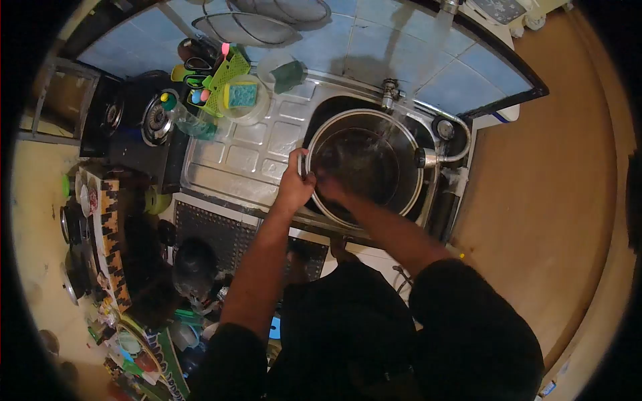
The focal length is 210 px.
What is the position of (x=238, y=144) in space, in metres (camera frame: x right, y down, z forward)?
(-0.248, -0.159, 0.522)

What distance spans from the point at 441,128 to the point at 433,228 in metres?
0.293

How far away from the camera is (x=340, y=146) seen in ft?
2.178

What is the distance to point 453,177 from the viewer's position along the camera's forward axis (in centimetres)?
46.0

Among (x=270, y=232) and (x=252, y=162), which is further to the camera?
(x=252, y=162)

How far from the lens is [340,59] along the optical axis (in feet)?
1.344

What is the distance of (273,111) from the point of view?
514mm

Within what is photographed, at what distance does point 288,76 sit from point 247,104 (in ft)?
0.484

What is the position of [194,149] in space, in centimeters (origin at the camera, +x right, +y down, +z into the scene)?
(-39.6, -15.5, 50.6)

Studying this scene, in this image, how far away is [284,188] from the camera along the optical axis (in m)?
0.420

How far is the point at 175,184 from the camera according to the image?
0.491 metres

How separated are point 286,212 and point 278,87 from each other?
30.2cm

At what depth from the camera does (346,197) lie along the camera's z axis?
47.5 cm

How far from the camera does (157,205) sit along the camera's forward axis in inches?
42.70

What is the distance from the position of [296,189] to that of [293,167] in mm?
54

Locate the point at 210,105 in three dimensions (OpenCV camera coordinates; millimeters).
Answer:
(-298, -245, 422)

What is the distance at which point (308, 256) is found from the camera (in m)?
1.269

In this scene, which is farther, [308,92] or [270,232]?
[308,92]

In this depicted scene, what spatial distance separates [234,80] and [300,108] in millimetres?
202

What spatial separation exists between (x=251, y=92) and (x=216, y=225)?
105.6 centimetres
